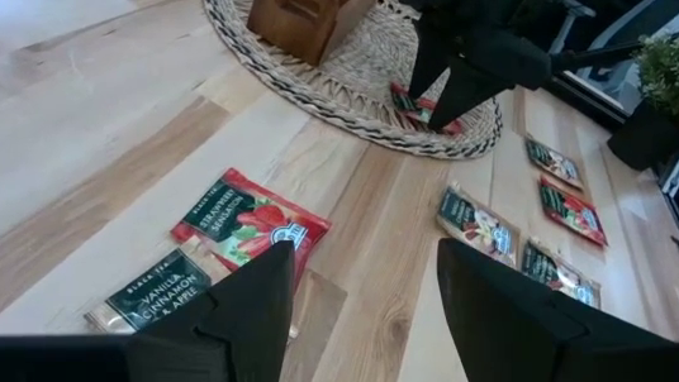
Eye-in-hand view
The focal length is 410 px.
**Quick one: depth of pixel (336, 1)?**
~35.9 centimetres

**closer one? pixel (294, 85) / pixel (189, 342)**
pixel (189, 342)

**Estimate the real-world distance between pixel (336, 1) and pixel (189, 342).**
~35.6 centimetres

**Distance of pixel (516, 206) from the lens?**
~39.6 centimetres

